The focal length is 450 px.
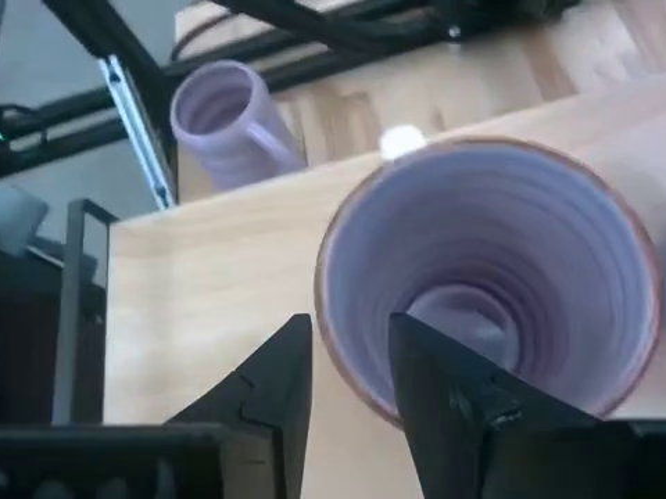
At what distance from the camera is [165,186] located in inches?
17.79

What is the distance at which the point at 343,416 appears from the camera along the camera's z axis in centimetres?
21.3

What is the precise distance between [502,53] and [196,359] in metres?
0.398

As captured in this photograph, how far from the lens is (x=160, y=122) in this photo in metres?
0.469

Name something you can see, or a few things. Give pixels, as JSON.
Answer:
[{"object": "purple mug", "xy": [493, 270]}]

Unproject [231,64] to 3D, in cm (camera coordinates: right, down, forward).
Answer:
(-8.6, -15.5, 37.2)

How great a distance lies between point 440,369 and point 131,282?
235 mm

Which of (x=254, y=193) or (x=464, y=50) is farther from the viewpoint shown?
(x=464, y=50)

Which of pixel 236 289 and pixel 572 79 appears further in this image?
pixel 572 79

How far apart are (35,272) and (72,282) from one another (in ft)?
2.051

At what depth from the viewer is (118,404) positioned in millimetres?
238

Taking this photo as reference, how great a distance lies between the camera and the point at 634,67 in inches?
16.01

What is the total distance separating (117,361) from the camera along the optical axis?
24.7cm

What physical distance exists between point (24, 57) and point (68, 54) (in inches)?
10.17

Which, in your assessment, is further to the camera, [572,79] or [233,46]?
[233,46]

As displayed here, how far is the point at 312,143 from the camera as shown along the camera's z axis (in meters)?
0.452

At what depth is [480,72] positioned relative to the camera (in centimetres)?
44.0

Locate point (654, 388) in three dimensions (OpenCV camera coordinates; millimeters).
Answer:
(132, 58, 192)
